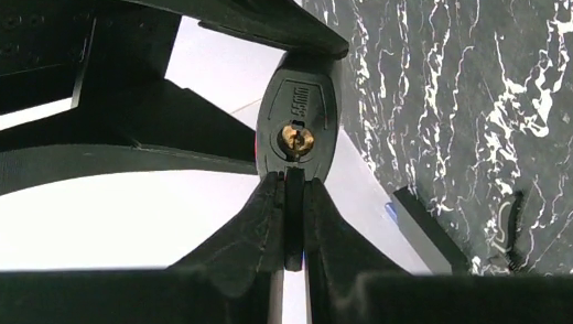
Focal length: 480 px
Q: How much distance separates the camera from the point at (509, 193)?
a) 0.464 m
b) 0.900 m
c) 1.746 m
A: a
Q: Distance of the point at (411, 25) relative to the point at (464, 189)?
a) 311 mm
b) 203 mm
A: b
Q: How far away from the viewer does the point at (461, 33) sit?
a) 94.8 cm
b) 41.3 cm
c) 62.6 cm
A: b
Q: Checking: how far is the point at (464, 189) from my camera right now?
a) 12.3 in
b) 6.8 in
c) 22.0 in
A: c
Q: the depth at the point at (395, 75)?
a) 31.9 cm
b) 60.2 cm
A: b
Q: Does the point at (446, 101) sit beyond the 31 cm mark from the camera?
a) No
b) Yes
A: b
